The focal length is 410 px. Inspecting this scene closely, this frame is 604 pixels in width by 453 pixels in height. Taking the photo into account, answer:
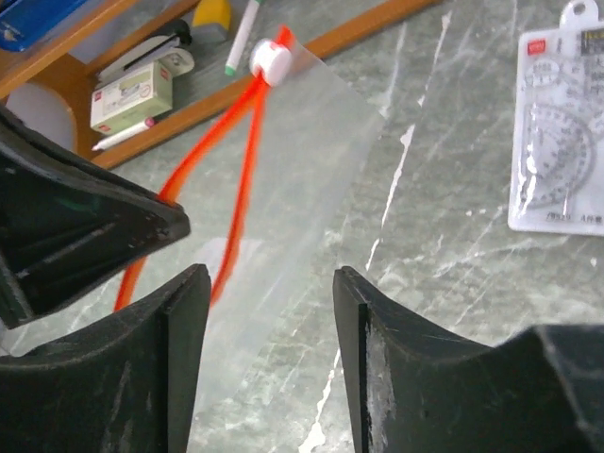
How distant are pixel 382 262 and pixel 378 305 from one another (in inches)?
11.01

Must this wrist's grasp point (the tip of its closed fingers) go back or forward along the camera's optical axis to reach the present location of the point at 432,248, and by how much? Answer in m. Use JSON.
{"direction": "forward", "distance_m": 0.210}

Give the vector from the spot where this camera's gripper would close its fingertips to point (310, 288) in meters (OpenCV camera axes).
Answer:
(0.019, 0.042, 0.251)

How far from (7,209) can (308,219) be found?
0.29 metres

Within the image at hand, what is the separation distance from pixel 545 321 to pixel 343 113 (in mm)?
258

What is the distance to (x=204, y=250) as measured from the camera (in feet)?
1.53

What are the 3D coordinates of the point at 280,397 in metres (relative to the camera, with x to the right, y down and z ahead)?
(-0.021, 0.164, 0.391)

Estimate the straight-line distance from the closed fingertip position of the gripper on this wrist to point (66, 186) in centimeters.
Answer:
8.7

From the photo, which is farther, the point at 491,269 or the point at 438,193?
the point at 438,193

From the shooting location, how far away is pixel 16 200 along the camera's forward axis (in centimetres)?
14.5

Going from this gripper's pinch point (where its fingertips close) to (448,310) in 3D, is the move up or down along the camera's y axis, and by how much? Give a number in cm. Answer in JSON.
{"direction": "down", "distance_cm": 5.2}

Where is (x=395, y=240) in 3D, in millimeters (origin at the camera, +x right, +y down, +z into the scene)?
(84, 12, 374)

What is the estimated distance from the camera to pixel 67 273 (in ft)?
0.56

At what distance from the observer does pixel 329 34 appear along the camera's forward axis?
0.42m

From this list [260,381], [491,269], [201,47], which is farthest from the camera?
[201,47]

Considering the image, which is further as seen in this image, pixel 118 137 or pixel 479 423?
pixel 118 137

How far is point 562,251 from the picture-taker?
317 millimetres

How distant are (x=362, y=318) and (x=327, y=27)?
0.43m

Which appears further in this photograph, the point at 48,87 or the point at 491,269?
the point at 48,87

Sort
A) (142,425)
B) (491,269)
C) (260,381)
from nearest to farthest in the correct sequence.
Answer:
(142,425) → (491,269) → (260,381)

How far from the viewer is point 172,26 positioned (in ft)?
1.66

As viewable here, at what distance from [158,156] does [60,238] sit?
1.274 feet

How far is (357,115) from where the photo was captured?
416mm

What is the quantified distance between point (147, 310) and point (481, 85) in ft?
1.20

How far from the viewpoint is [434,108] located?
0.38 m

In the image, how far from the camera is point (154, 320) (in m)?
0.09

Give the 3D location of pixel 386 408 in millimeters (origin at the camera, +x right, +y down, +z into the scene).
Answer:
(15, 32, 72)
